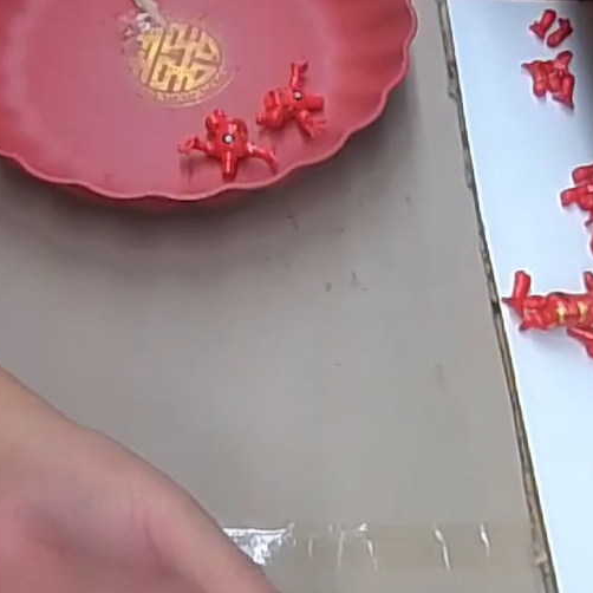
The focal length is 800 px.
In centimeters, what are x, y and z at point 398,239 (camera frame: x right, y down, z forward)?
(5.1, -2.9, 39.7)

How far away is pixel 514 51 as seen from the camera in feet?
1.407

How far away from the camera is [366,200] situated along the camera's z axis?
40.7cm

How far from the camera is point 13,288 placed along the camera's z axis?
37.6 centimetres

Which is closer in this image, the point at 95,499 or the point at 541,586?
the point at 95,499

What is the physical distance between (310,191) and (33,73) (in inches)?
6.52

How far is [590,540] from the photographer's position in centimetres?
32.3

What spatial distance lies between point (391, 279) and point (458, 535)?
11.8cm

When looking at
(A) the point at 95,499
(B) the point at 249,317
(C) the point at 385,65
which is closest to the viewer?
(A) the point at 95,499

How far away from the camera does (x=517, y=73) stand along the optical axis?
1.387 ft

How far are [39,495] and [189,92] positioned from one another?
23.6 cm

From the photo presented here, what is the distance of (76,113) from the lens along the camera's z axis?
1.349 ft

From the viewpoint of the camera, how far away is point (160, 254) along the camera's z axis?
385 millimetres

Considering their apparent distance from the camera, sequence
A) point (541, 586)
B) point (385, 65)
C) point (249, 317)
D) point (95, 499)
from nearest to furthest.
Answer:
point (95, 499)
point (541, 586)
point (249, 317)
point (385, 65)

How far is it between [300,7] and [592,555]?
319 millimetres

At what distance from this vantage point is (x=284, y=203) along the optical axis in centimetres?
39.9

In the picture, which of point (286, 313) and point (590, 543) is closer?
point (590, 543)

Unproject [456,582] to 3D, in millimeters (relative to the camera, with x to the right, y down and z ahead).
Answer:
(62, 110, 326)

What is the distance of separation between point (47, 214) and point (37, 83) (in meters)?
0.083

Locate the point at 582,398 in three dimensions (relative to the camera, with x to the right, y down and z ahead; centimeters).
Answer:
(12.1, 4.2, 34.6)

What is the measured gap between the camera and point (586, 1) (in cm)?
45.1

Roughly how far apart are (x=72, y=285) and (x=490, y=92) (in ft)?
0.783

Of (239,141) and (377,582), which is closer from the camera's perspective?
(377,582)
